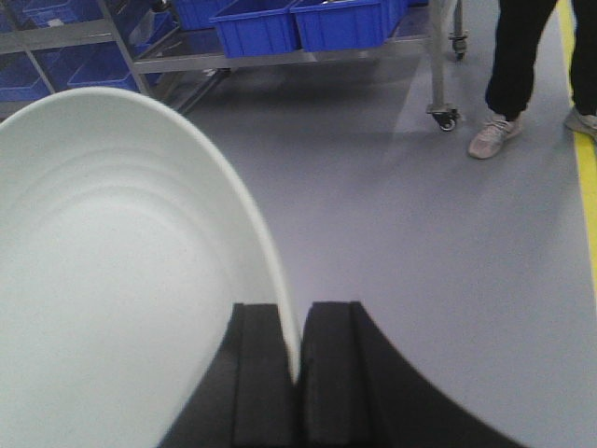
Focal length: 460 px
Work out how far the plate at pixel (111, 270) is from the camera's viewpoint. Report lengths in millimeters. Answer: It's about 191mm away.
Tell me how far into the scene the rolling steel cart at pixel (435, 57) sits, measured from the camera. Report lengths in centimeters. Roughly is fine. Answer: I'd estimate 174cm.
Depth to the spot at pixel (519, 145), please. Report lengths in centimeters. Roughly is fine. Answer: Roughly 171cm from the viewpoint.
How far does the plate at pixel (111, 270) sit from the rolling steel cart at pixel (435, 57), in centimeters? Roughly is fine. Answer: Around 177cm.
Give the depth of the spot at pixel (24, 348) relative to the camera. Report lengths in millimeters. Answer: The depth is 188mm.
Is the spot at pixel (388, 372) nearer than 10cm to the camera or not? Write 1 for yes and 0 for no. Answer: 1
